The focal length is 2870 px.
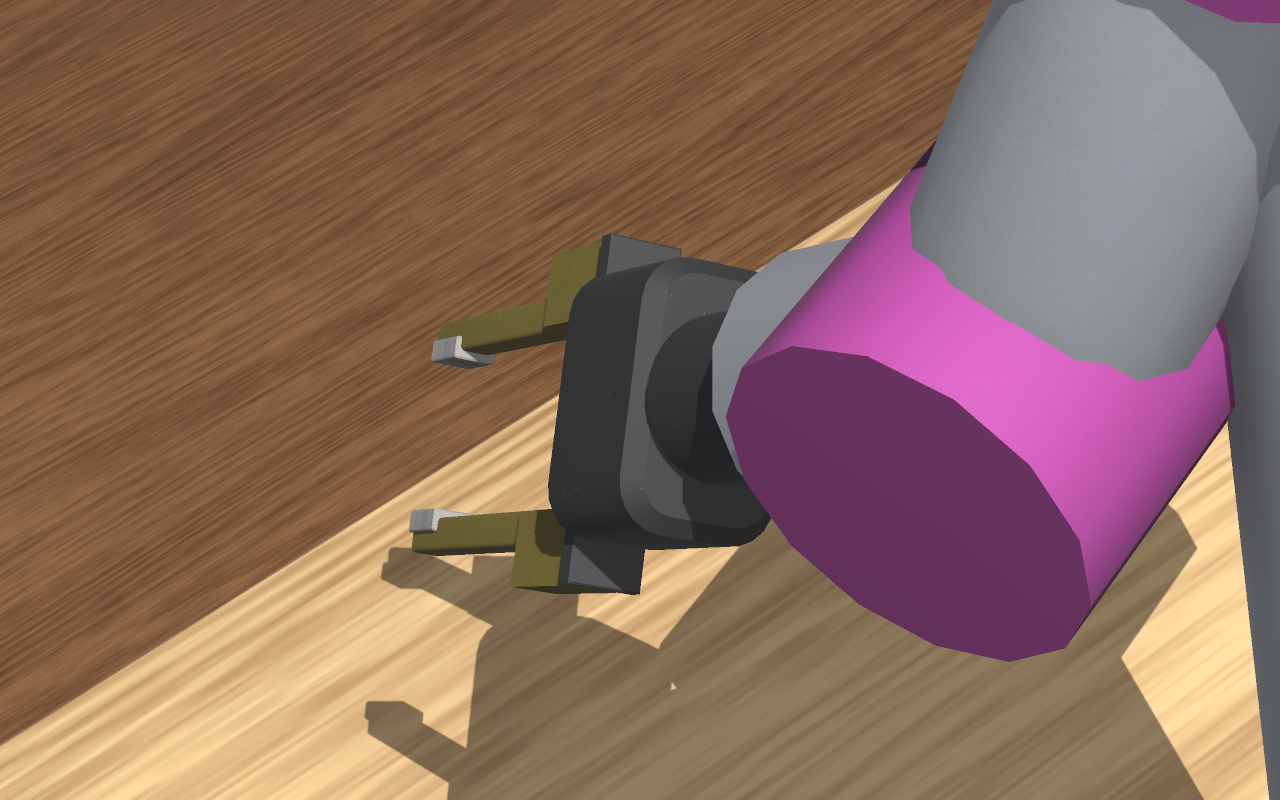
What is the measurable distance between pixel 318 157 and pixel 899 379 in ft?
5.373

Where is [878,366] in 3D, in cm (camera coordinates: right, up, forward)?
(4.3, 0.6, 51.6)

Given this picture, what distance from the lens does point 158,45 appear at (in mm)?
2201

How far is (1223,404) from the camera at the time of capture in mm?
550

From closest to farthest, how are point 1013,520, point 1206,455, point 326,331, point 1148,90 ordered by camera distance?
point 1148,90
point 1013,520
point 1206,455
point 326,331

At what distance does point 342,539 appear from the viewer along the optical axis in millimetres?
1077

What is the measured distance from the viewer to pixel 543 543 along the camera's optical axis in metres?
0.728

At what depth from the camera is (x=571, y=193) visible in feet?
6.833

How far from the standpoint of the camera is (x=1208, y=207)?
0.495 meters

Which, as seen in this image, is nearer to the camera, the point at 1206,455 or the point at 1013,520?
the point at 1013,520

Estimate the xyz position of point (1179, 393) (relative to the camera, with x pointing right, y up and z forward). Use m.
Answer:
(0.100, 0.001, 0.534)

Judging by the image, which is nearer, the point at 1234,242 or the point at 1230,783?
the point at 1234,242

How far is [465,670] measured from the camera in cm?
103.7

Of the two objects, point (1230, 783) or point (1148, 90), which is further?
point (1230, 783)

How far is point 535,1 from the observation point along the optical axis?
2211 millimetres

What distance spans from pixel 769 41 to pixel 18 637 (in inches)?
28.60

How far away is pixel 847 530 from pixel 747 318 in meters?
0.064

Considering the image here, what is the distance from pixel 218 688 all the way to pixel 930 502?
54.9 centimetres

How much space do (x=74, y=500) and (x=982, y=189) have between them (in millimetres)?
1489

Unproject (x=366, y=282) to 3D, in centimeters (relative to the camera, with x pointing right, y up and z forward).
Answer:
(-19.4, 8.3, 203.9)

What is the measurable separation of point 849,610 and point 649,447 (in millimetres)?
395

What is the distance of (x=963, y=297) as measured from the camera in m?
0.523

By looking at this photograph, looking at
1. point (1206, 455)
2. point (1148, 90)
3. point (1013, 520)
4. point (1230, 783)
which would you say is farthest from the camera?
point (1206, 455)
